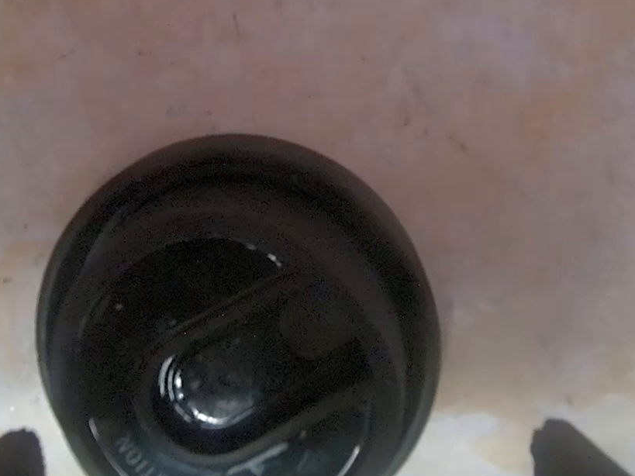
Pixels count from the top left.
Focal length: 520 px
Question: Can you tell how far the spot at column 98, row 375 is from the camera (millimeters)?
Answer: The depth is 108 mm.

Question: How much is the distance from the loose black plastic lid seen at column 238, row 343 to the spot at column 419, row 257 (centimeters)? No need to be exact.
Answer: Roughly 4 cm.

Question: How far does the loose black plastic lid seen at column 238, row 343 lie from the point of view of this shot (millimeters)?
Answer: The depth is 109 mm.

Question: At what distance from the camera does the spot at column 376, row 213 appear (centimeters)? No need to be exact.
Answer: The camera is 11 cm from the spot at column 376, row 213.

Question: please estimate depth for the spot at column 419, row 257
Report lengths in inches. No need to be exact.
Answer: Roughly 5 in.

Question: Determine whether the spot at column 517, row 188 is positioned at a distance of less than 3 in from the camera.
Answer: No

